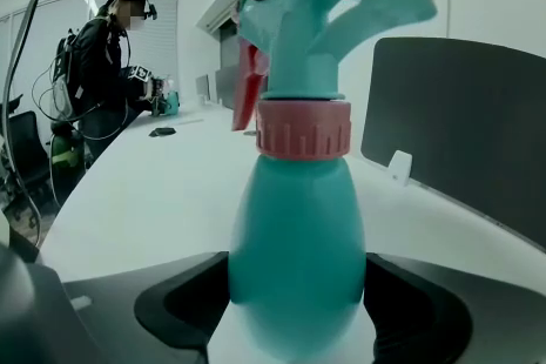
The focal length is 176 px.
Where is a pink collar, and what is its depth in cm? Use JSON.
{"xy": [304, 128], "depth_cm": 6.5}
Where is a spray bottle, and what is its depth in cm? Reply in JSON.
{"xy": [297, 214], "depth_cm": 6.8}
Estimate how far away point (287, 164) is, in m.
0.069
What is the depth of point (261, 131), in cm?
7.2
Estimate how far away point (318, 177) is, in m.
0.068
